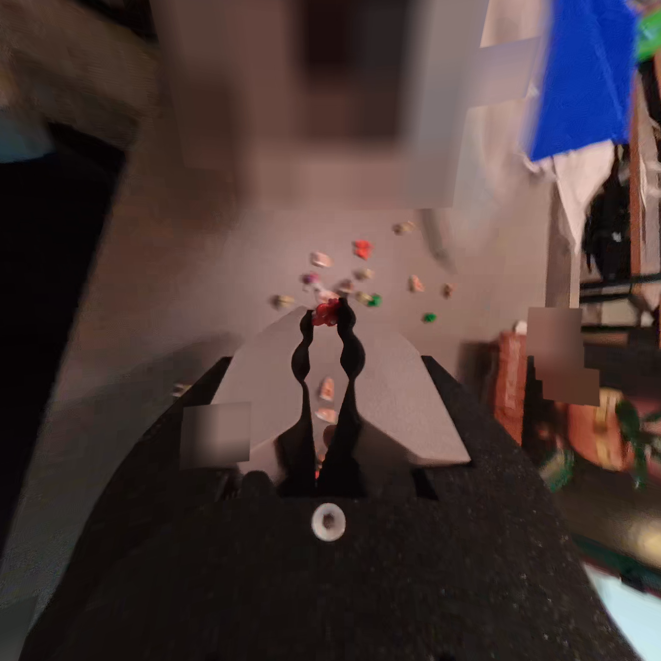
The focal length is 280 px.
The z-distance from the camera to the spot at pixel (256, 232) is 171 mm.
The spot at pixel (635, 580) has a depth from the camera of 135 mm.
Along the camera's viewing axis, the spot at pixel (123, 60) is 706 mm out.
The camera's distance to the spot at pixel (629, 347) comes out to 247 mm.
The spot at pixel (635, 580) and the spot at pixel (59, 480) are 270 mm apart.
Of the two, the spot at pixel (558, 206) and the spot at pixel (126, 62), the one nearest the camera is the spot at pixel (558, 206).
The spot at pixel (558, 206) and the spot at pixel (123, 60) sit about 1073 mm from each other.
